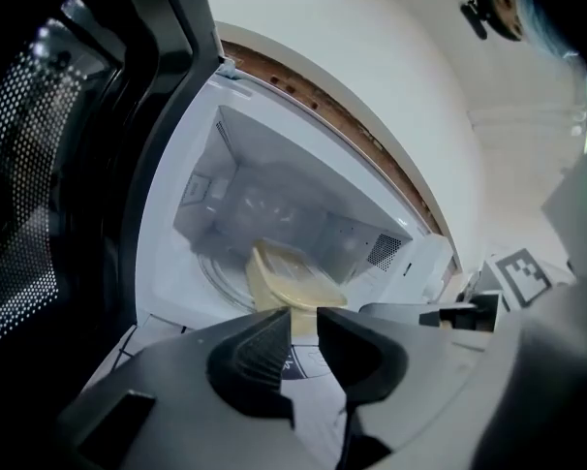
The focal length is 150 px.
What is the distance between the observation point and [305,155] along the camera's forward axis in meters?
0.118

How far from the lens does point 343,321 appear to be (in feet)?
0.225

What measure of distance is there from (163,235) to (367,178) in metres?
0.193

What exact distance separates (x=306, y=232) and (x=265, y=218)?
0.121m

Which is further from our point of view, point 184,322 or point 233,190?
point 233,190

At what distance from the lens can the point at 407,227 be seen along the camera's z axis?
16.7cm

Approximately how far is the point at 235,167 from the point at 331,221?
27.4 centimetres

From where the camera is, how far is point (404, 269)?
19.4 centimetres

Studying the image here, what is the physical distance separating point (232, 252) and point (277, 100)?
244 mm

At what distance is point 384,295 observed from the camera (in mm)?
195

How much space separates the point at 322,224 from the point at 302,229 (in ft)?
0.193

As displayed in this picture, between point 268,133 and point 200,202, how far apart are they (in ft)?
0.729

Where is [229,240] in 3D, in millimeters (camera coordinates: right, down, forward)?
(-143, 13, 311)

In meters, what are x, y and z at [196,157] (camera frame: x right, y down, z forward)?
(-0.080, -0.064, 0.100)

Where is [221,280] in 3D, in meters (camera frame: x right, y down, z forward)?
(-0.092, 0.058, 0.172)

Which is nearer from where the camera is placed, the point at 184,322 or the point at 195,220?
the point at 184,322

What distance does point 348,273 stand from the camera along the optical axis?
270 mm

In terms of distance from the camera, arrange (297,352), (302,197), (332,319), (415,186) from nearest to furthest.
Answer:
1. (332,319)
2. (297,352)
3. (302,197)
4. (415,186)

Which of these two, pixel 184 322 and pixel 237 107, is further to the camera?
pixel 184 322

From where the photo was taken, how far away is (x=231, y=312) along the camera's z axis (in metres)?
0.139

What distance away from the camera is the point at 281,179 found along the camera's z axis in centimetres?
34.8

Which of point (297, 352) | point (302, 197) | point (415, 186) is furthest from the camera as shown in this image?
point (415, 186)

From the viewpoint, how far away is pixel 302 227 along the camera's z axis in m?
0.412
